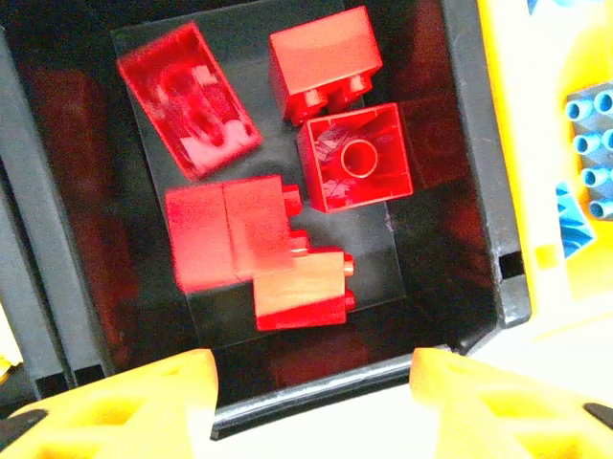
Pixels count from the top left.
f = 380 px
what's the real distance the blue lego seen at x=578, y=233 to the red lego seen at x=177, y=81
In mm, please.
178 millimetres
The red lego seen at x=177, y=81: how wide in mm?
31 millimetres
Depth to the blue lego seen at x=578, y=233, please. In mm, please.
163 millimetres
